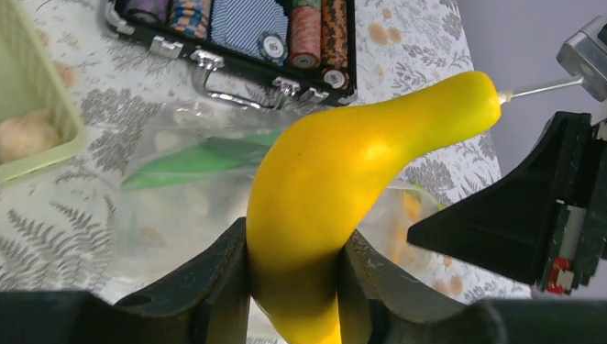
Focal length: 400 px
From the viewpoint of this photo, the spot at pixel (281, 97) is 47.1 cm away.
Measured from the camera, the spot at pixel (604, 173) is 19.8 cm away.
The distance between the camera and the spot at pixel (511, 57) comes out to 73.0 cm.
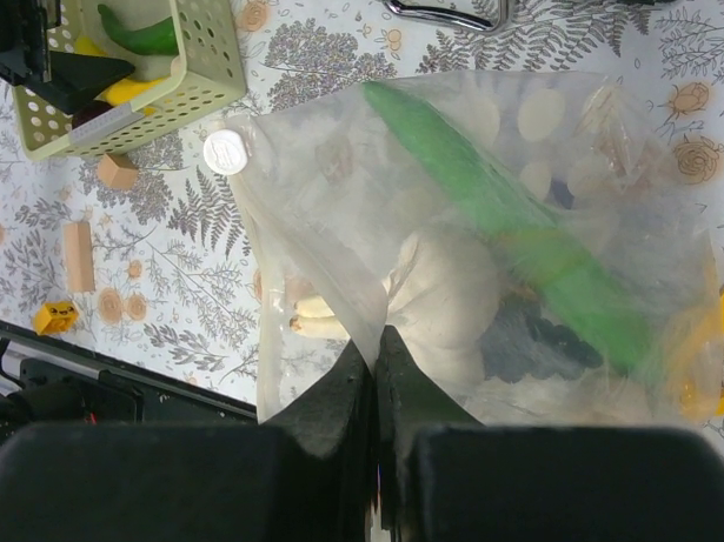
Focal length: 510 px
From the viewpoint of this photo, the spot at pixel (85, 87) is 45.0 cm away.
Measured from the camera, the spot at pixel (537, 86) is 34.2 cm away.
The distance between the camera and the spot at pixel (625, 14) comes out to 32.0 cm.
